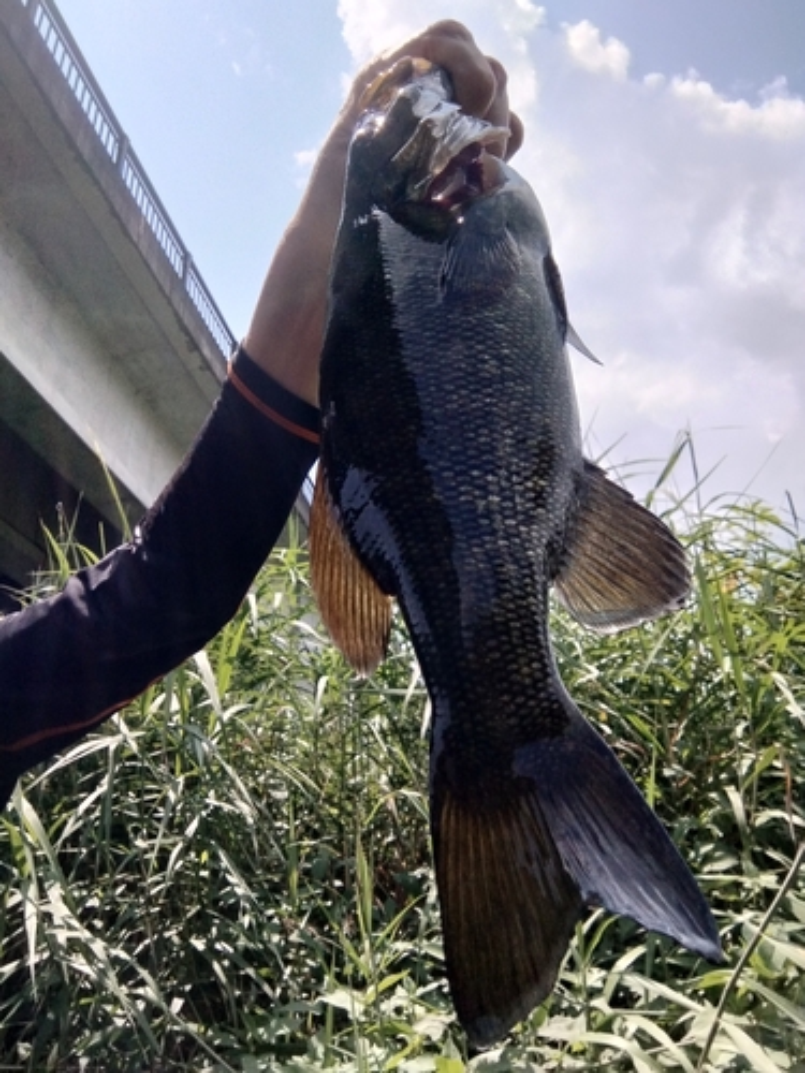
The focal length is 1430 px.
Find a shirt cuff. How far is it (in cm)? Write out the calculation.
Location: (273, 398)
Opposite edges: (230, 361), (318, 438)
Span in pixels = sqrt((318 - 230)^2 + (438 - 361)^2) = 117 px
True span: about 7.5 cm
Depth = focal length * true span / span in pixels = 1430 * 7.5 / 117 = 91.7 cm
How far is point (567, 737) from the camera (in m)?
0.707
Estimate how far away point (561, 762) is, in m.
0.703
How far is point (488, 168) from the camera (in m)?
0.851
